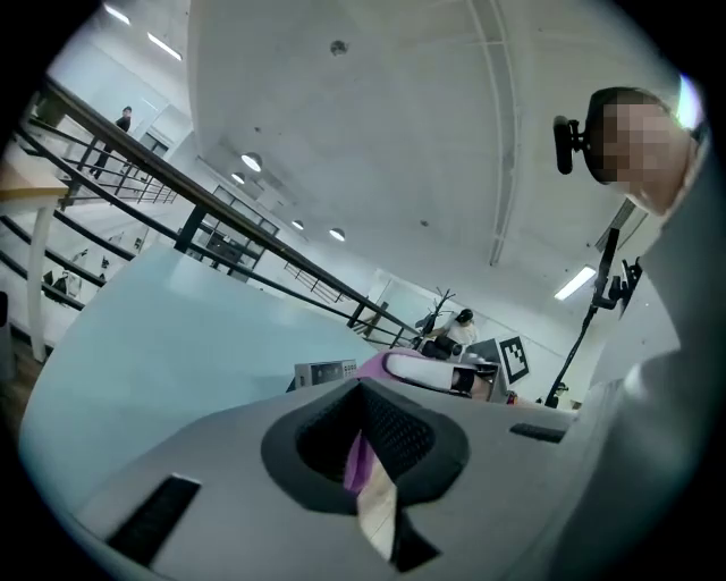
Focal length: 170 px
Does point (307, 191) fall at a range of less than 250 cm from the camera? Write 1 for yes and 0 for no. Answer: 0
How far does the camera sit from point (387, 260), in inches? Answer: In this image, the depth of point (387, 260) is roughly 192.3 in.
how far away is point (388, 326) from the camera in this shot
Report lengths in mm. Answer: Point (388, 326) sits 4700 mm from the camera.
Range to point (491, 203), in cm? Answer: The camera sees point (491, 203) at a depth of 229.9 cm.
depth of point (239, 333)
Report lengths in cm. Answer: From where the picture was taken, point (239, 333) is about 36.4 cm away.
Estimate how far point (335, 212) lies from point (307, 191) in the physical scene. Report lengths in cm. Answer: In the real scene, point (307, 191) and point (335, 212) are separated by 108.9 cm, point to point.
